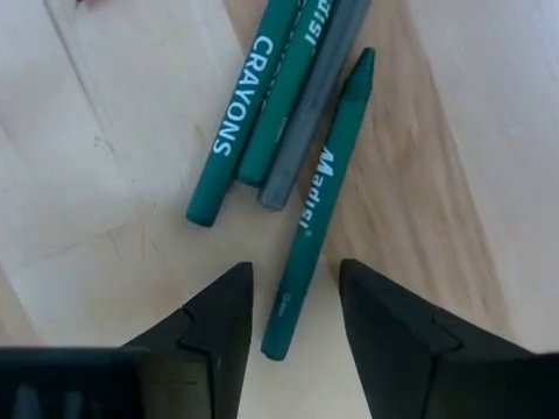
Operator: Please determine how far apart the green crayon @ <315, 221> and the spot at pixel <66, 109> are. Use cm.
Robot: Approximately 7.4 cm
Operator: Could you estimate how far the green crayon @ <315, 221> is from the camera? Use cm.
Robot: Approximately 10.2 cm
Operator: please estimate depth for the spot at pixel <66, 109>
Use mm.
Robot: Approximately 100 mm
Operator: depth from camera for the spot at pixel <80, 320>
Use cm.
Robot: Approximately 10.8 cm
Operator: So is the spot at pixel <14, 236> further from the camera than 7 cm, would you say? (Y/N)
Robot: Y
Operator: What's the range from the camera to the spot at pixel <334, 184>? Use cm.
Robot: Approximately 10.1 cm
